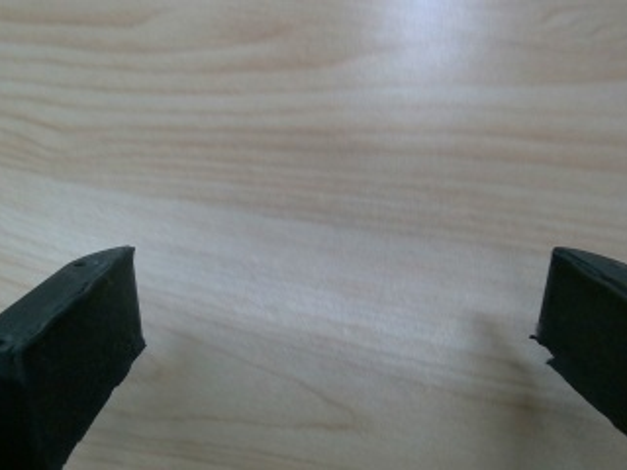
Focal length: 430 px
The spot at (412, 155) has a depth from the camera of 0.132 m.
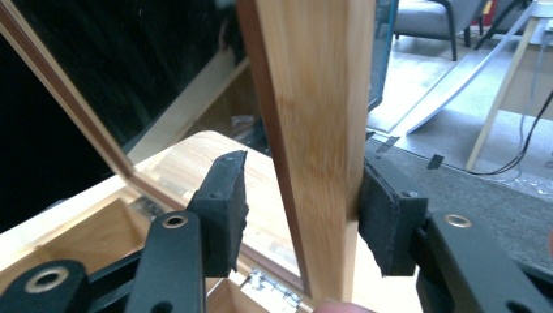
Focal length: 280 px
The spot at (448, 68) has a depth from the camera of 2.341 m.
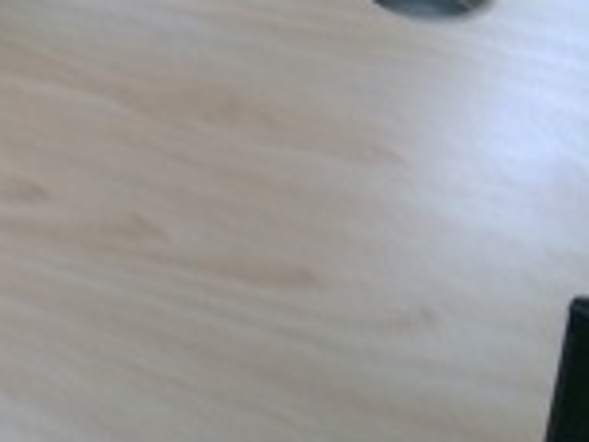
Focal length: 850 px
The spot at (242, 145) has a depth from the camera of 0.277 m.
